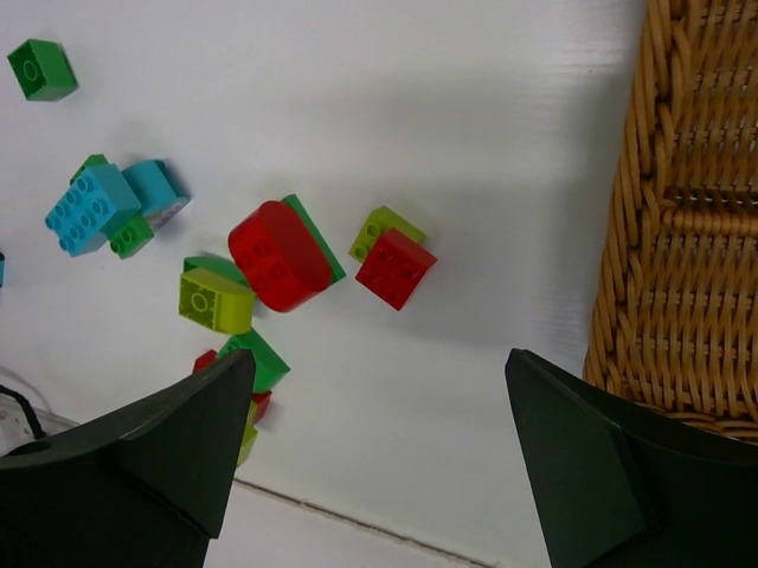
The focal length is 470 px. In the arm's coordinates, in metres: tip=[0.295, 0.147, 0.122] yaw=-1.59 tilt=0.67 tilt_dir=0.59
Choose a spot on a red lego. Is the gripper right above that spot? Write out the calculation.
Red lego: pixel (396, 265)
Going straight down, the gripper lands at: (479, 259)
Error right in the image ≈ -0.035 m
Error up in the image ≈ 0.002 m
Image right, in the arm's axes = (cos(yaw), sin(yaw)) = (cos(-1.59), sin(-1.59)) = (-0.019, -1.000)
Image up, in the arm's axes = (-sin(yaw), cos(yaw)) = (1.000, -0.019)
Move = error right · image right + error up · image up = -0.035 · (-0.019, -1.000) + 0.002 · (1.000, -0.019) = (0.003, 0.035) m
Target = tip + move = (0.295, 0.147) + (0.003, 0.035) = (0.298, 0.182) m
Distance to move = √(0.003² + 0.035²) = 0.035 m
Lined up (within 0.02 m)? 0.035 ≥ 0.02, so no
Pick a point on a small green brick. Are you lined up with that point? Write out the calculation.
Small green brick: pixel (383, 219)
Going straight down, the gripper lands at: (479, 259)
Error right in the image ≈ -0.052 m
Error up in the image ≈ 0.023 m
Image right, in the arm's axes = (cos(yaw), sin(yaw)) = (cos(-1.59), sin(-1.59)) = (-0.019, -1.000)
Image up, in the arm's axes = (-sin(yaw), cos(yaw)) = (1.000, -0.019)
Move = error right · image right + error up · image up = -0.052 · (-0.019, -1.000) + 0.023 · (1.000, -0.019) = (0.024, 0.052) m
Target = tip + move = (0.295, 0.147) + (0.024, 0.052) = (0.319, 0.199) m
Distance to move = √(0.024² + 0.052²) = 0.057 m
Lined up (within 0.02 m)? 0.057 ≥ 0.02, so no
